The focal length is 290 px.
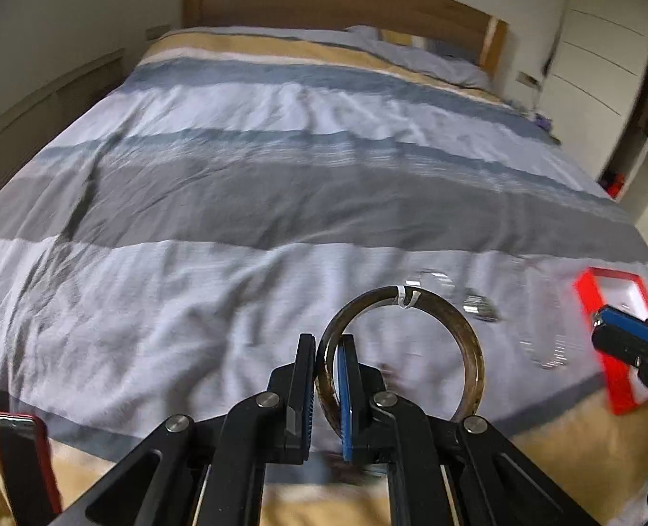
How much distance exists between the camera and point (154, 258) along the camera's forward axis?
238mm

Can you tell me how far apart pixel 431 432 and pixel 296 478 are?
128 mm

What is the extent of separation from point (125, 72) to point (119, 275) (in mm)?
1908

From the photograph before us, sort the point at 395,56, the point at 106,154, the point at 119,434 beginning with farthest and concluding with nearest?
the point at 395,56, the point at 106,154, the point at 119,434

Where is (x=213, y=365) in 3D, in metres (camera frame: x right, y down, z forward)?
(-0.078, 0.073, 0.187)

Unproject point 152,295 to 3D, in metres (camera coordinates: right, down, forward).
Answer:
(-0.145, 0.027, 0.214)

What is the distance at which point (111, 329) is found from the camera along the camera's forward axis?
0.18m

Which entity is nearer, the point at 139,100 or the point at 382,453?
the point at 382,453

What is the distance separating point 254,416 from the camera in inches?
2.80

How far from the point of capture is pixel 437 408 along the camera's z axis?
0.613ft

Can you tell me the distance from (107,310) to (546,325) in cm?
43.8

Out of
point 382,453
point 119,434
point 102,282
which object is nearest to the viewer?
point 382,453

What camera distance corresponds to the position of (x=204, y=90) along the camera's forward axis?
58.8 centimetres

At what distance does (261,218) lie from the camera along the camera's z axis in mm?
293

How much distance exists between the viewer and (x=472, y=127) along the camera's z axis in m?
0.66

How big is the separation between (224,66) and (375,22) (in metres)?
0.95

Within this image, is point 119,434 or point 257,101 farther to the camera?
point 257,101

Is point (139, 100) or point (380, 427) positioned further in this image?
point (139, 100)

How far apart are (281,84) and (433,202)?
54.0cm

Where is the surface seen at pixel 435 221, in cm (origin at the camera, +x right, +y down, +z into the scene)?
(13.3, -5.0, 32.9)

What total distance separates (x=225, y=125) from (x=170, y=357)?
1.340 ft

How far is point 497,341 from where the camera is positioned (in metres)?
0.23

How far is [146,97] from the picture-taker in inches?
21.65
